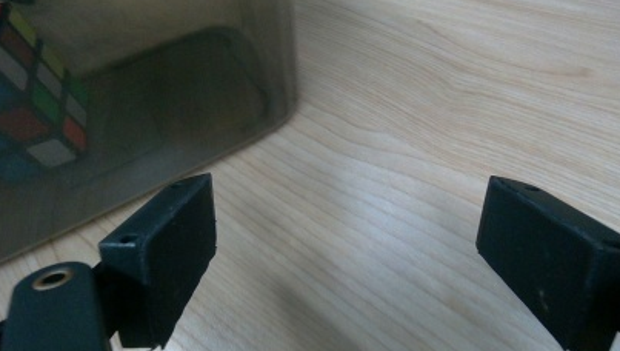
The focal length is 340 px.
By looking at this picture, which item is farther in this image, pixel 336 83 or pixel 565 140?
pixel 336 83

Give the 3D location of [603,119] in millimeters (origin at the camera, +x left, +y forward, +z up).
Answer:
(-136, 152, 26)

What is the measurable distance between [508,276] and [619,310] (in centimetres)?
2.2

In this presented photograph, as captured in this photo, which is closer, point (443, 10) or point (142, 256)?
point (142, 256)

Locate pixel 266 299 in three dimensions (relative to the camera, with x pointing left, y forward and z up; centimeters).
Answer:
(1.6, 12.3, -4.6)

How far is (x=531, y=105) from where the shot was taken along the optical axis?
0.162 meters

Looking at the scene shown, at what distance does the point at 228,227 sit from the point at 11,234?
97 millimetres

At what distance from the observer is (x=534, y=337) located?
0.345 feet

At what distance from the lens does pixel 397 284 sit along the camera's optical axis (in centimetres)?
12.0

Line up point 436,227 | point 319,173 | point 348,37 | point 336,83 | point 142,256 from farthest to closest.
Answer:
point 348,37 → point 336,83 → point 319,173 → point 436,227 → point 142,256

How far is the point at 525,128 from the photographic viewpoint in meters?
0.154

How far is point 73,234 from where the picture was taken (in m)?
0.150

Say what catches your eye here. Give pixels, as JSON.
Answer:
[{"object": "colourful puzzle cube", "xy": [36, 102]}]

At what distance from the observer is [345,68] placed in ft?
0.641

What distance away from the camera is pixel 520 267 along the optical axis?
7.8 centimetres

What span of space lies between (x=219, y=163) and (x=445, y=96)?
0.120m

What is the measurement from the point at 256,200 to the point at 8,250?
0.110m

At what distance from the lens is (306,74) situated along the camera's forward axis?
19.7 centimetres
